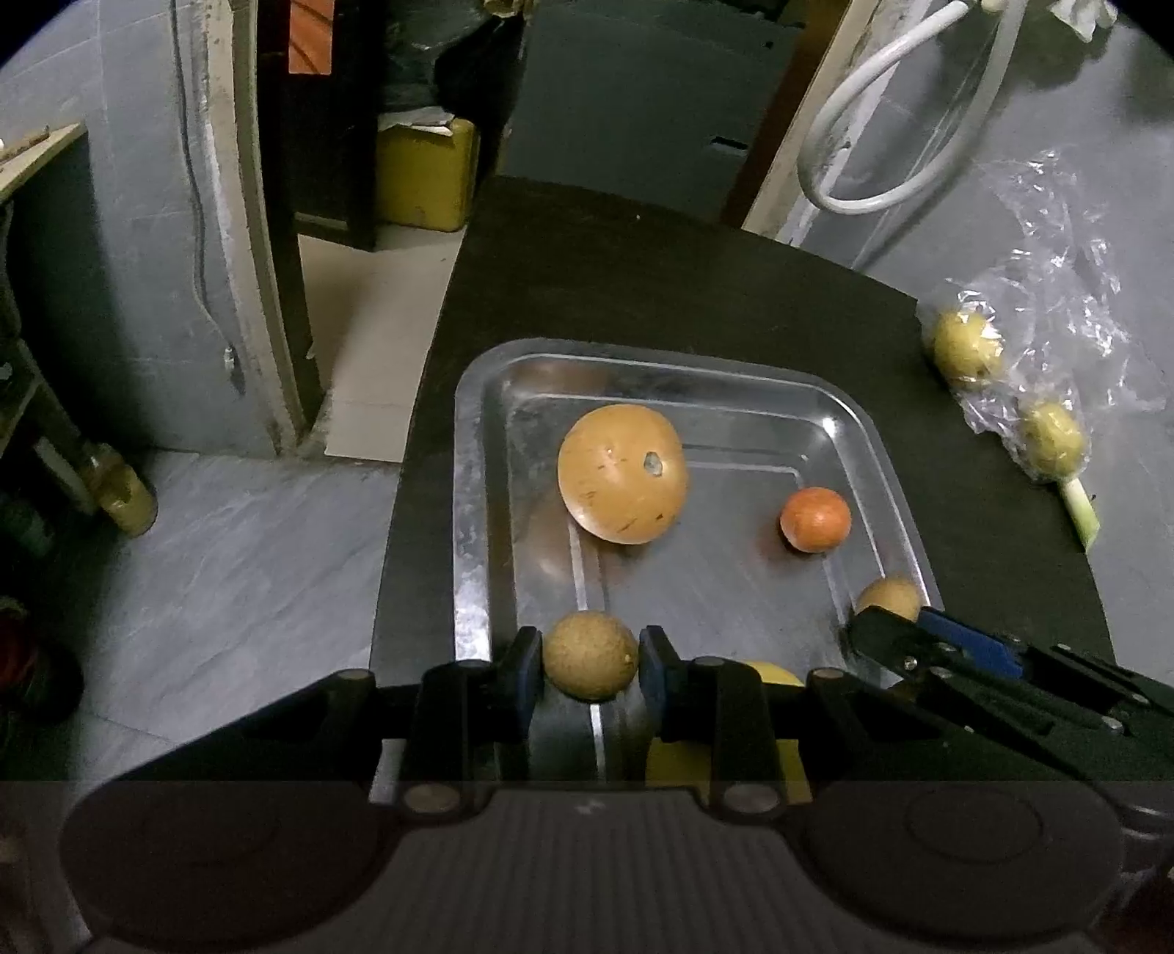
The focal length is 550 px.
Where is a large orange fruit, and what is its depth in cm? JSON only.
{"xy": [622, 474], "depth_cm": 17.6}
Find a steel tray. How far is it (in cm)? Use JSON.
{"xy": [470, 514], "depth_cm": 17.9}
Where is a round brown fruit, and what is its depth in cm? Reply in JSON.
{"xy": [591, 655], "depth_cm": 14.1}
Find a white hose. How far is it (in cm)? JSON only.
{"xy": [858, 81], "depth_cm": 33.2}
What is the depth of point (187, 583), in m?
0.810
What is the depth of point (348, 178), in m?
1.152
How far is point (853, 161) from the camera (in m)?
0.516
